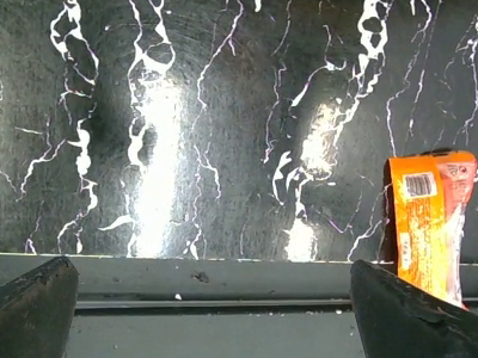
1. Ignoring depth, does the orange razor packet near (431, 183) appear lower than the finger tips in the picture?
No.
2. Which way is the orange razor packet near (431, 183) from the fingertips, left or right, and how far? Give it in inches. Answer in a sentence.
Laterally, the orange razor packet near (431, 183) lies away from the gripper tips by 6.5 inches to the right.
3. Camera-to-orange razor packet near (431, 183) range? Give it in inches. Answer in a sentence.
Measured from the camera, the orange razor packet near (431, 183) is 14.3 inches away.
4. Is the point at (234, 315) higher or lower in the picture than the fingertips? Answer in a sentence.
In the picture, the point at (234, 315) appears lower than the fingertips.
